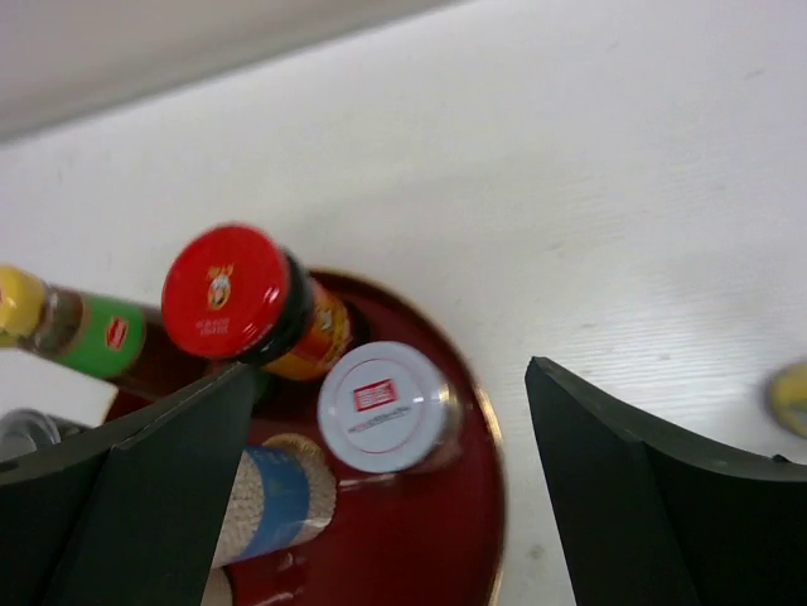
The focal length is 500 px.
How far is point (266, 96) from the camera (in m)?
0.46
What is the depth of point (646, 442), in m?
0.08
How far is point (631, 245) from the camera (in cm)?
32.2
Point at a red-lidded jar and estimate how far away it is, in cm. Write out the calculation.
Position in the image: (242, 302)
Edge pixels: (219, 359), (299, 264)
Apparent size = sqrt((299 - 219)**2 + (359 - 264)**2) = 124 px
Physical size ~ 5.8 cm
Distance from the camera = focal length * physical size / apparent size = 500 * 5.8 / 124 = 23.4 cm
